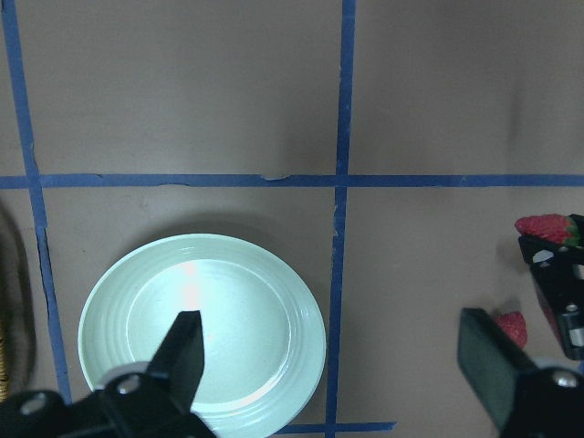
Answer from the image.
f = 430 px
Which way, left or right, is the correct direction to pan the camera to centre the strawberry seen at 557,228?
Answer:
right
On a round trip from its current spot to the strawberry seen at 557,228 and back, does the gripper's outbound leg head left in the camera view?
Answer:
no
